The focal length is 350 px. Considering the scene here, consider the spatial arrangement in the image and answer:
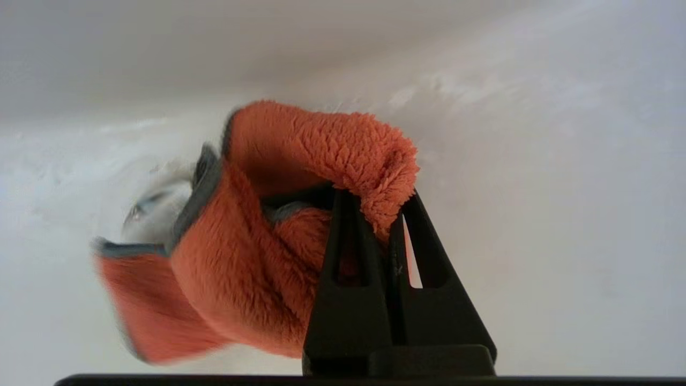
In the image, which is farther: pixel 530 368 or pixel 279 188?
pixel 530 368

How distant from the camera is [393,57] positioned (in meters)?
0.205

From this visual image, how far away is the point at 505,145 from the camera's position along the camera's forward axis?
8.05 inches

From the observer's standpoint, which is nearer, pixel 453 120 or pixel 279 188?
pixel 279 188

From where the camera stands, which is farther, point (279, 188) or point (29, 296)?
point (29, 296)

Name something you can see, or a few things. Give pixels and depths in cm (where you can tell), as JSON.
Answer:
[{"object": "chrome drain plug", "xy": [153, 206], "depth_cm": 19.6}, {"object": "basin floor", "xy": [536, 188], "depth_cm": 20.4}, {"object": "orange-red fuzzy towel", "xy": [257, 257]}]

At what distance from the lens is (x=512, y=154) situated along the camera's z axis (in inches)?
8.04

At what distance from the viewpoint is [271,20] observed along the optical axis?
198mm

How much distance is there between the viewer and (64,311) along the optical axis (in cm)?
20.1

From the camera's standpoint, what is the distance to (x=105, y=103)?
0.661ft

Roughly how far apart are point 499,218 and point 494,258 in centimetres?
2.4

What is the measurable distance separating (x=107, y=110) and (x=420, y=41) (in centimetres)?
19.0

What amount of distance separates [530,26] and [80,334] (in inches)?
12.52

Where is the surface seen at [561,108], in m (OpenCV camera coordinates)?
(0.126, -0.053, 0.199)

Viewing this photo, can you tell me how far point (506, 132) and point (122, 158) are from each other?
23.0 cm

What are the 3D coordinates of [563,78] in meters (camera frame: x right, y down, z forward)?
(0.127, -0.070, 0.198)

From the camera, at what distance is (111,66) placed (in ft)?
0.643

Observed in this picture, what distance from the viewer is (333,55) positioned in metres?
0.205
